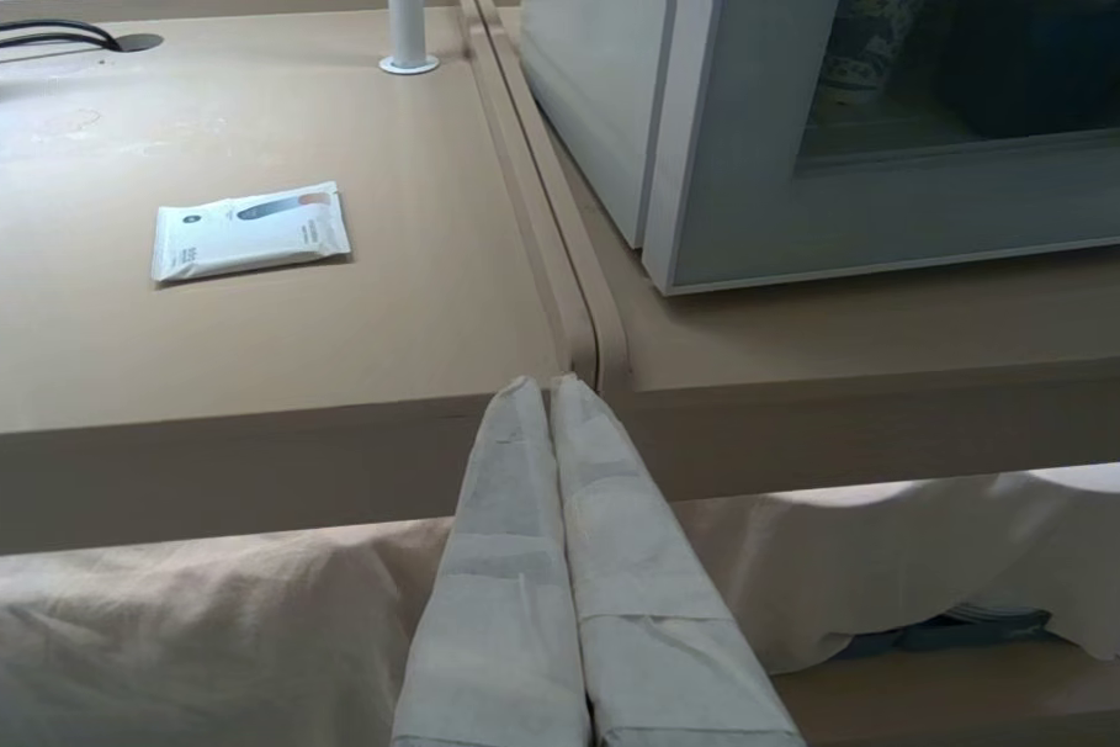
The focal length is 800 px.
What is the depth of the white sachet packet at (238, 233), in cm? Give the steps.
Actual size ≈ 12.3 cm
Endpoints: (155, 246), (341, 218)
Size in the image = √((341 - 155)² + (246 - 218)²) = 188 px
Distance from the camera = focal length × actual size / size in the image = 800 × 12.3 / 188 = 52.3 cm
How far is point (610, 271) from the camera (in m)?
0.500
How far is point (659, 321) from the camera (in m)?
0.466
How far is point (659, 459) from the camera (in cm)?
46.5
